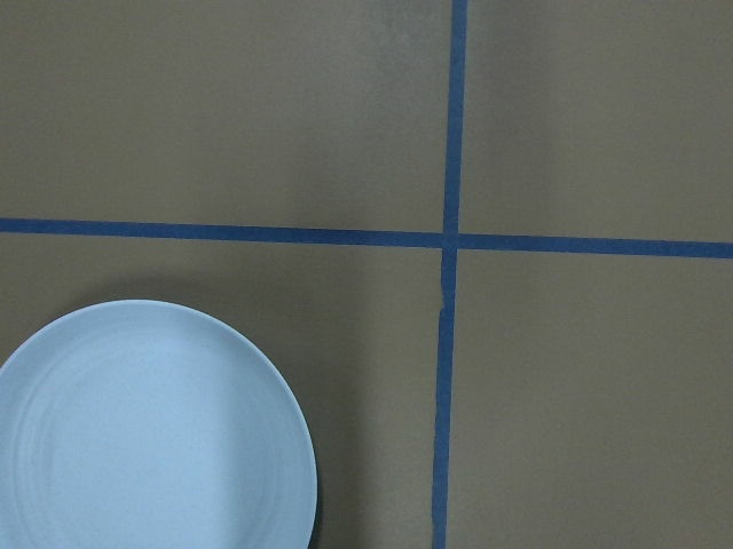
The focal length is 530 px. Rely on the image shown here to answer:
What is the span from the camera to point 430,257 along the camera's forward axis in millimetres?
352

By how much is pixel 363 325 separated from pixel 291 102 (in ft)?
0.522

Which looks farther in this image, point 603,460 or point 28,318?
point 28,318

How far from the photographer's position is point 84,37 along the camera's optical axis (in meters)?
0.370

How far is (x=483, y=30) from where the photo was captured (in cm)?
35.3

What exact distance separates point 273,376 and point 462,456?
134mm

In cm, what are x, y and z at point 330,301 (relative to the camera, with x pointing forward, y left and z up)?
(35.6, 2.5, -1.9)

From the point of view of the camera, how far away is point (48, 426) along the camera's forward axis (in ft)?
1.176

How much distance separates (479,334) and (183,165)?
0.757 feet

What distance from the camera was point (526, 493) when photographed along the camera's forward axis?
34.5 centimetres

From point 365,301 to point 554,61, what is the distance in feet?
0.665

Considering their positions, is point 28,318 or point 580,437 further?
point 28,318

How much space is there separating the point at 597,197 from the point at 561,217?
0.026 metres

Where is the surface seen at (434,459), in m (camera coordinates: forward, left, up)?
(0.349, -0.044, -0.123)

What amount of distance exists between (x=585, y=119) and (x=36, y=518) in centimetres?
45.4

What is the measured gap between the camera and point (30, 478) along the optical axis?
35.7cm

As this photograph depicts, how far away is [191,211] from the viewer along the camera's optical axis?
0.363m

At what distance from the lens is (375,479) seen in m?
0.352

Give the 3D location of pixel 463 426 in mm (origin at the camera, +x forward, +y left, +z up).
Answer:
(348, -63, -101)

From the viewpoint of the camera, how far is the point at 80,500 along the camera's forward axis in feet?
1.176
